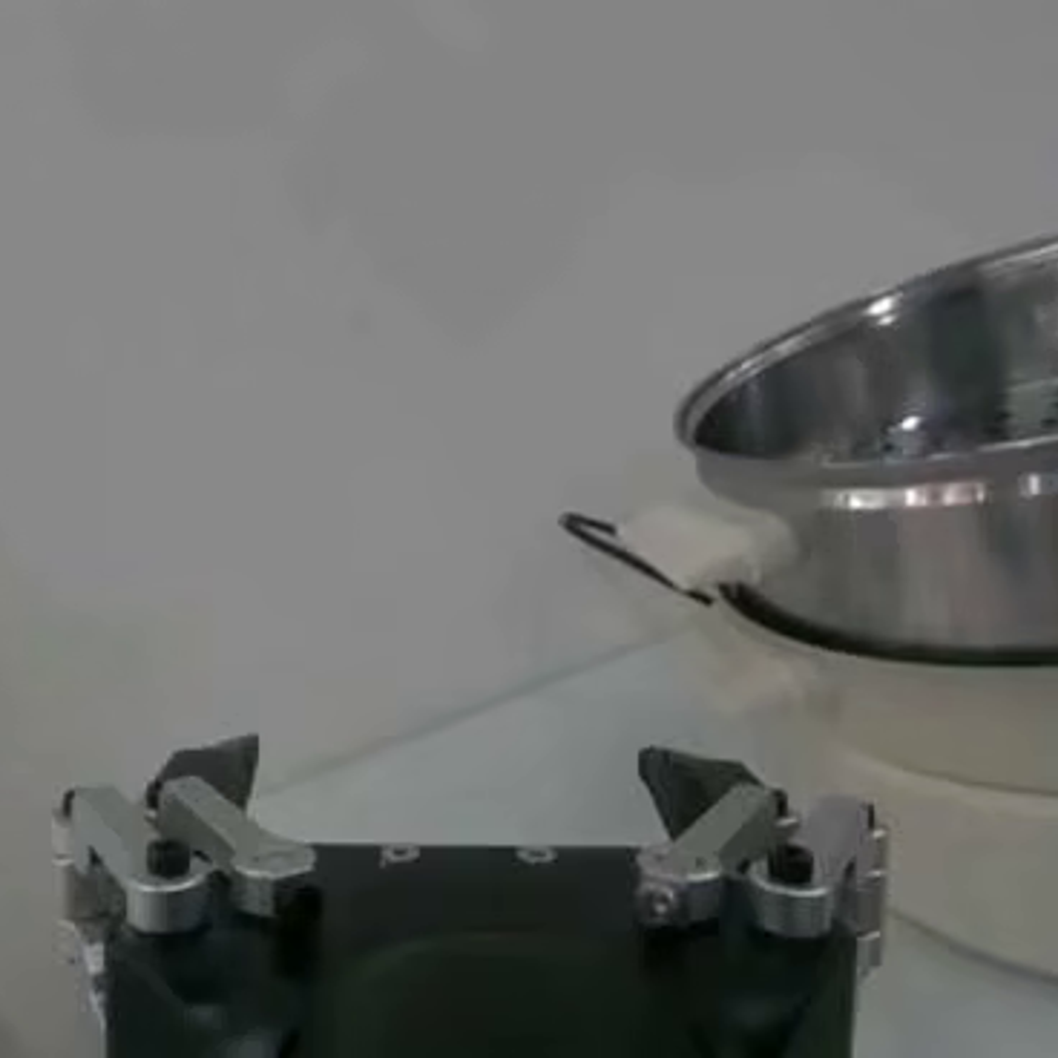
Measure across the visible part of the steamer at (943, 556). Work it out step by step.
True span ≈ 31.5 cm
Edges: (943, 268), (943, 938)
Span in pixels = 938 - 268 = 670 px
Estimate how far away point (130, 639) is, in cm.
63.7
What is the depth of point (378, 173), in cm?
59.0
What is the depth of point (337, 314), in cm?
60.7
